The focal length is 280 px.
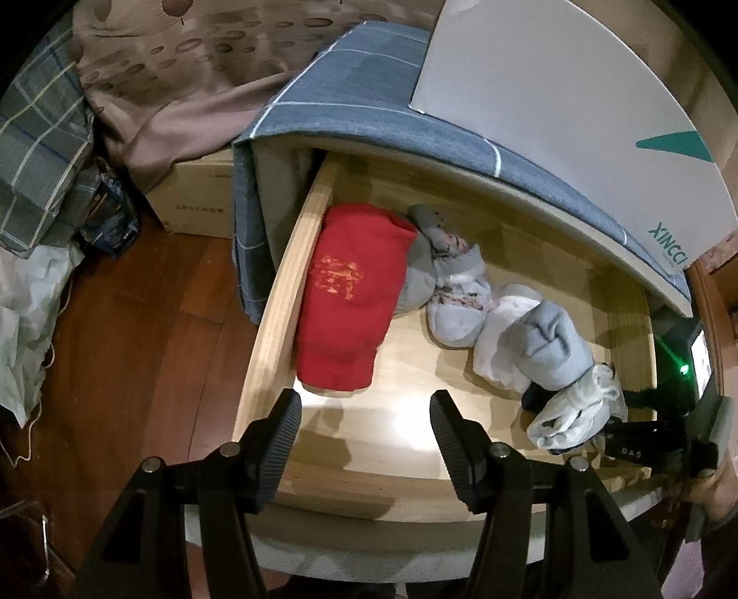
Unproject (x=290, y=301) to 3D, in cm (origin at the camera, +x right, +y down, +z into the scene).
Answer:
(-4.2, -0.9, 15.7)

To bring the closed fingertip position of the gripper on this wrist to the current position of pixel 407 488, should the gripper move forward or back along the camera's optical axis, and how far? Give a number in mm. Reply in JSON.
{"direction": "forward", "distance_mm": 27}

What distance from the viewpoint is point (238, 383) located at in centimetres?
48.6

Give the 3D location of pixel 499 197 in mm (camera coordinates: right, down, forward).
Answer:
(75, -67, 135)

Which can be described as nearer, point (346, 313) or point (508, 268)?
point (346, 313)

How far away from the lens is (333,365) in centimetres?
18.0

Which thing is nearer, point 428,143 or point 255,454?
point 255,454

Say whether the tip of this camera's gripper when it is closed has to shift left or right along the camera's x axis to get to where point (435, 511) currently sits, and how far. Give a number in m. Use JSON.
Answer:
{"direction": "right", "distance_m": 0.040}

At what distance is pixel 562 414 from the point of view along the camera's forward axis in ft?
0.552

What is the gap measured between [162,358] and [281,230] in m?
0.458

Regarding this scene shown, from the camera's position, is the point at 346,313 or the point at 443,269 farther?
the point at 443,269

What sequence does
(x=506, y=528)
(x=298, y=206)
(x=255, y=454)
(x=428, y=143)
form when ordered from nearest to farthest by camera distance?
(x=506, y=528) < (x=255, y=454) < (x=428, y=143) < (x=298, y=206)

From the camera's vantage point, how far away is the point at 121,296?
49.2 centimetres

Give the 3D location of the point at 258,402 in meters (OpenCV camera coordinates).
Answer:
(-0.054, 0.044, 0.135)

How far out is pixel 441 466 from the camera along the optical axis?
0.206 meters

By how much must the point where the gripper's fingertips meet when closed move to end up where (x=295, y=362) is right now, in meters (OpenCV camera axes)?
(-0.047, -0.003, 0.061)

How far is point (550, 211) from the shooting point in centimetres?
13.2

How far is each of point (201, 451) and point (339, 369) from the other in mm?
441

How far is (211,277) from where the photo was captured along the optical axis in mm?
543

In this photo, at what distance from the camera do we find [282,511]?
110 mm

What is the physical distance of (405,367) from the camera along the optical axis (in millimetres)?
228

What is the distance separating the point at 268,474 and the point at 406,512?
95 millimetres

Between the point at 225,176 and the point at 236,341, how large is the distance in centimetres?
30.6

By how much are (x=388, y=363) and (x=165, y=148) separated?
51.8 centimetres

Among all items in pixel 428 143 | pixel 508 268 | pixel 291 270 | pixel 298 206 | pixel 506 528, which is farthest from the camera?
pixel 508 268

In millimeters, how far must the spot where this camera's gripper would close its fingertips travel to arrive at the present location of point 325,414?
91

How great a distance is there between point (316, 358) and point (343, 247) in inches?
2.85
